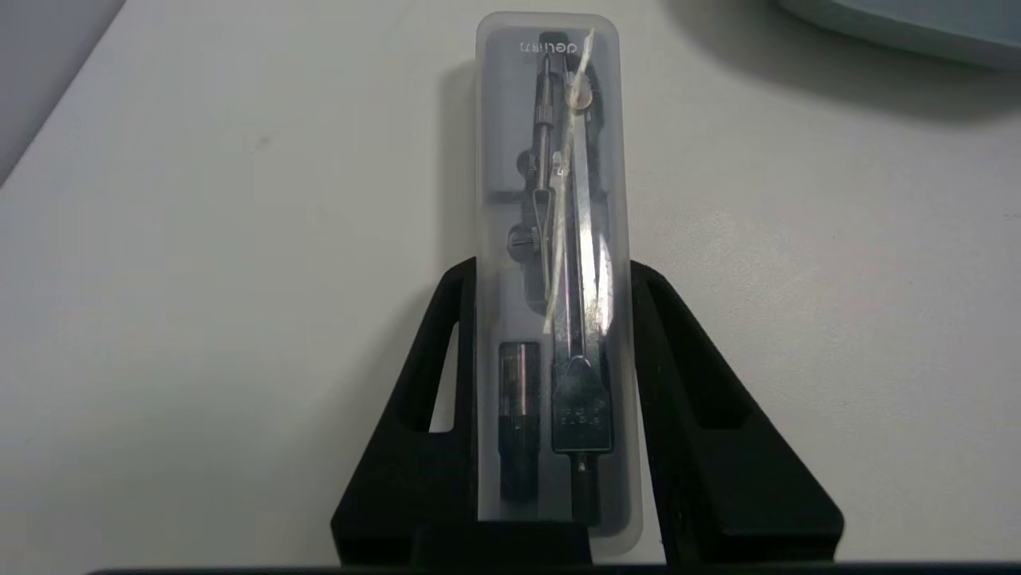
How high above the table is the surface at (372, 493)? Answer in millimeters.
66
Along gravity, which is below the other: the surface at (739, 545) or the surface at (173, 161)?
surface at (173, 161)
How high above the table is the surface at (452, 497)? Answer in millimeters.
67
